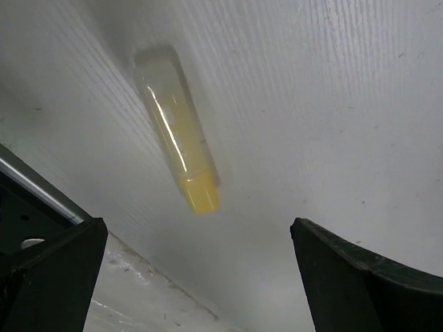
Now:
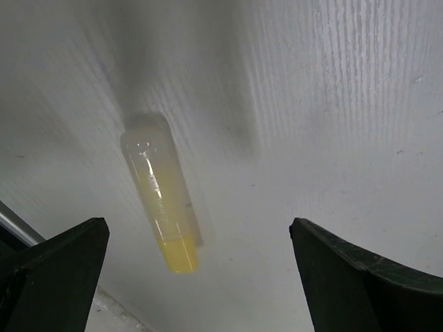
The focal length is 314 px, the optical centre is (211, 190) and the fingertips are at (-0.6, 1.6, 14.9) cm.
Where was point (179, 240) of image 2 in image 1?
[197, 176]
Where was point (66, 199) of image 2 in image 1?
[85, 151]
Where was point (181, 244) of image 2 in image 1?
[199, 180]
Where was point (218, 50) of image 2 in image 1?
out of view
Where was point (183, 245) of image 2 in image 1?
[202, 181]
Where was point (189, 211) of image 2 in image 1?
[204, 147]
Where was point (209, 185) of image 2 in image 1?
[221, 116]
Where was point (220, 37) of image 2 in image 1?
out of view
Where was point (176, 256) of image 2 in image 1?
[195, 194]
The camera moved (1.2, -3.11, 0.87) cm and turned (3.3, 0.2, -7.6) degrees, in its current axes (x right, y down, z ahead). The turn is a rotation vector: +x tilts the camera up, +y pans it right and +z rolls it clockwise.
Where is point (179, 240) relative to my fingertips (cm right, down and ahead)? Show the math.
Same point in image 1: (197, 176)
Lens distortion: small
Corrected for the turn = (197, 176) rotated by (-3.3, -0.2, 7.6) degrees = (197, 192)
Shift in y = 192 - 240 = -48 px
Pixels from centre = 192 - 190 = 2 px
Depth = (focal length × move down - pixels from centre × move ahead) / shift = (314 × (-3.11) - 2 × 0.87) / (-48) = (-976.54 - 1.74) / (-48) = -978.28 / (-48) = 20.4 cm
Right of the camera = (x - centre x) × depth / focal length = (179 - 211) × 20.4 / 314 = -2.1 cm
Down from the camera = (y - centre y) × depth / focal length = (240 - 190) × 20.4 / 314 = 3.2 cm
From the fingertips = (right, down, depth) - fingertips = (-2.1, 3.2, 20.4) - (-0.6, 1.6, 14.9) = (-1.5, 1.6, 5.5) cm
Would closing now pinch that exact spot? no
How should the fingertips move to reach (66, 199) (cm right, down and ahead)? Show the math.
Same point in image 1: (85, 151)
Lens distortion: small
Corrected for the turn = (85, 151) rotated by (-3.3, -0.2, 7.6) degrees = (90, 153)
Shift in y = 153 - 199 = -46 px
Pixels from centre = 153 - 190 = -37 px
Depth = (focal length × move down - pixels from centre × move ahead) / shift = (314 × (-3.11) - (-37) × 0.87) / (-46) = (-976.54 - (-32.19)) / (-46) = -944.35 / (-46) = 20.5 cm
Right of the camera = (x - centre x) × depth / focal length = (66 - 211) × 20.5 / 314 = -9.5 cm
Down from the camera = (y - centre y) × depth / focal length = (199 - 190) × 20.5 / 314 = 0.6 cm
From the fingertips = (right, down, depth) - fingertips = (-9.5, 0.6, 20.5) - (-0.6, 1.6, 14.9) = (-8.9, -1.0, 5.6) cm
Would closing now pinch that exact spot? no
